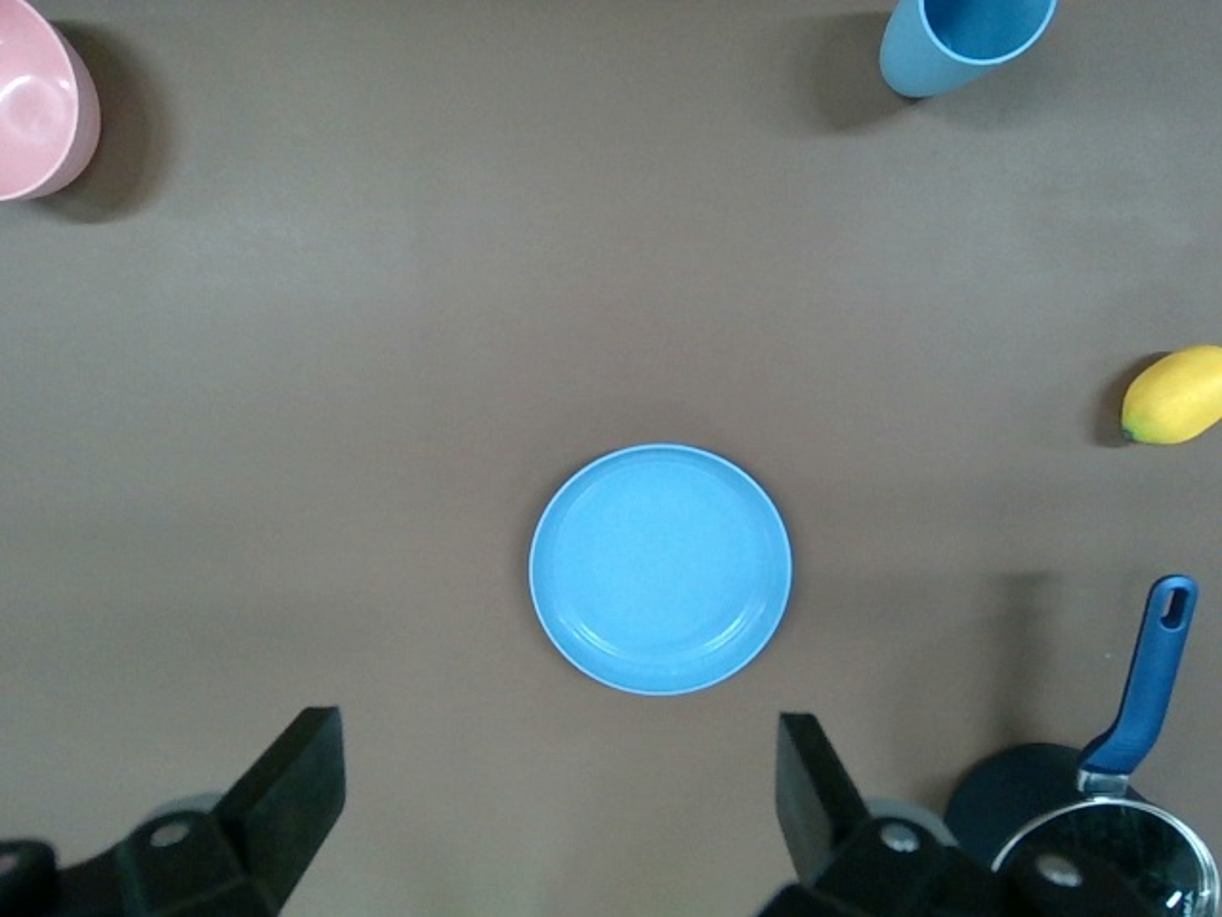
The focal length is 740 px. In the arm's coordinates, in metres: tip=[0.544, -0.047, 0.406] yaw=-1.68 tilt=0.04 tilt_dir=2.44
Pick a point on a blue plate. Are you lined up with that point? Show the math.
Blue plate: at (659, 553)
Where the gripper would land: (607, 463)
Gap right in the picture ~ 0.040 m
Gap up in the picture ~ -0.071 m
Picture right, in the arm's axes = (cos(yaw), sin(yaw)) = (cos(-1.68), sin(-1.68)) = (-0.109, -0.994)
Picture up, in the arm's axes = (-sin(yaw), cos(yaw)) = (0.994, -0.109)
Move = gap right * picture right + gap up * picture up = 0.040 * (-0.109, -0.994) + (-0.071) * (0.994, -0.109) = (-0.075, -0.032) m
New position = tip + move = (0.544, -0.047) + (-0.075, -0.032) = (0.469, -0.079) m
Length of the move = sqrt((-0.075)**2 + (-0.032)**2) = 0.082 m
Lined up (within 0.02 m)? 0.082 >= 0.02, so no
